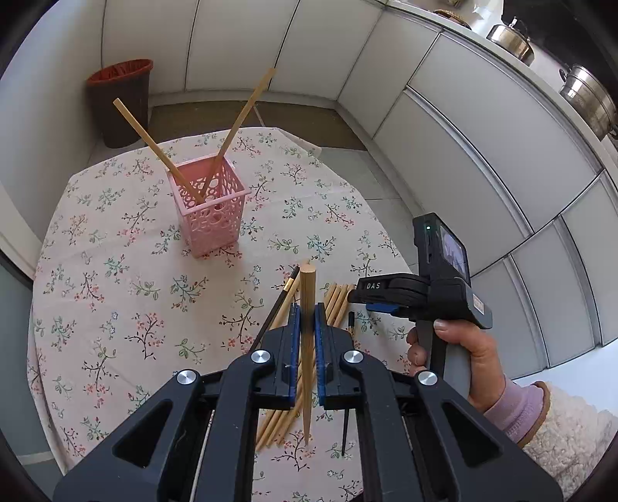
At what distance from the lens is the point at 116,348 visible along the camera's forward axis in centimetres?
19.0

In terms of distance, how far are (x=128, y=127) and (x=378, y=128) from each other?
1.033 m

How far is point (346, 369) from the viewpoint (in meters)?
0.072

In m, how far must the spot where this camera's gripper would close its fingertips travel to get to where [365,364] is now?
0.062

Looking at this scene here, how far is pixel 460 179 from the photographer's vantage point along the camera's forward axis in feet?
2.151

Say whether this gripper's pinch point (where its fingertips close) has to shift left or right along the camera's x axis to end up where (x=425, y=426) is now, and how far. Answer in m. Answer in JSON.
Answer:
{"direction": "right", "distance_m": 0.034}

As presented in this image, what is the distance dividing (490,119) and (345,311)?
2.392ft

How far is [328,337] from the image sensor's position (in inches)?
3.51

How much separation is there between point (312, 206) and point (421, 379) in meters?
0.355

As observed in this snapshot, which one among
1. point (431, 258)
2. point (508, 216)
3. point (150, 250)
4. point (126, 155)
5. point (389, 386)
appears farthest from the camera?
point (508, 216)

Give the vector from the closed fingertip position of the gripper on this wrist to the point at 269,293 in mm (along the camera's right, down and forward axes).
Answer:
(-50, 17, 165)

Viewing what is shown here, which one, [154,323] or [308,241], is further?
[308,241]

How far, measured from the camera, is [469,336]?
147 mm

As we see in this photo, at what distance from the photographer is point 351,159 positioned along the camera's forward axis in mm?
989

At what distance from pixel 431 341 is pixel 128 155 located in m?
0.520

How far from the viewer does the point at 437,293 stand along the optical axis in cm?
16.9

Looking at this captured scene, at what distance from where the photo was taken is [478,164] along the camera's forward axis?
1.897ft

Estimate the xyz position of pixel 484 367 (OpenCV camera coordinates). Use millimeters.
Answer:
(143, 94, 138)

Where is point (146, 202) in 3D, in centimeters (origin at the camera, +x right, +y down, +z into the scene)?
(-24.3, -7.6, 29.2)

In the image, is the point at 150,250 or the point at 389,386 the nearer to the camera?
the point at 389,386

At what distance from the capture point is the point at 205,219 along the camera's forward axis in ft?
0.757

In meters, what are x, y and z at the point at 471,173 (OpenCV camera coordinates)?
(0.525, -0.257, 0.613)

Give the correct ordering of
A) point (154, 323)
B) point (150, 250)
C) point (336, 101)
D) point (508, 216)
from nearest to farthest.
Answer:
point (154, 323), point (150, 250), point (508, 216), point (336, 101)

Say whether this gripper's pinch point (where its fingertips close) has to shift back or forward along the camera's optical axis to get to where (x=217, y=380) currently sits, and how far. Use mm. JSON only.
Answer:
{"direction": "back", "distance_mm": 60}

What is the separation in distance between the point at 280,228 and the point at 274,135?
8.89 inches

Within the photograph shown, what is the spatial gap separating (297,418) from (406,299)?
182mm

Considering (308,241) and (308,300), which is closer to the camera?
(308,300)
